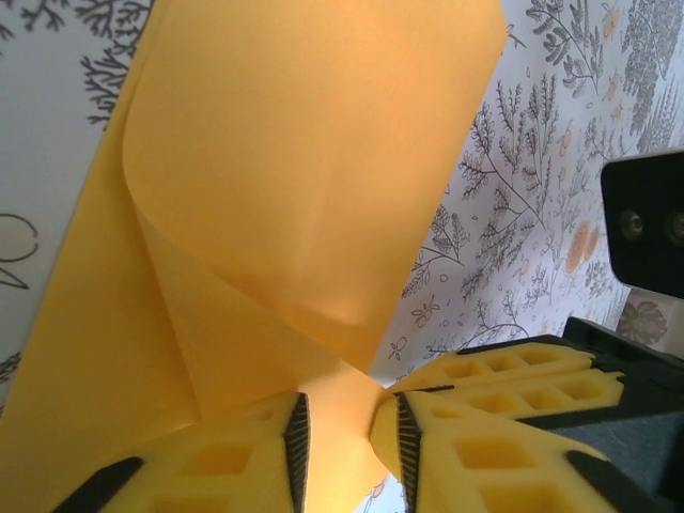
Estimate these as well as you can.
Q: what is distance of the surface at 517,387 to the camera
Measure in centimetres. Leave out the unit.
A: 10.9
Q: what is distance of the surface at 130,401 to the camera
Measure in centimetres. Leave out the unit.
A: 8.2
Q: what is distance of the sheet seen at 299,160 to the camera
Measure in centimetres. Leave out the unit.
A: 9.4
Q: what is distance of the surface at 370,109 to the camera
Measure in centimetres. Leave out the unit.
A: 10.6
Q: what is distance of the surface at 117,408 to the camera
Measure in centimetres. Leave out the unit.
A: 8.0
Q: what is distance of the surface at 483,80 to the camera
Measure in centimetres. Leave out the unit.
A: 14.0
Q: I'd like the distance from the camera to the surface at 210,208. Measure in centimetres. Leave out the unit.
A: 8.2
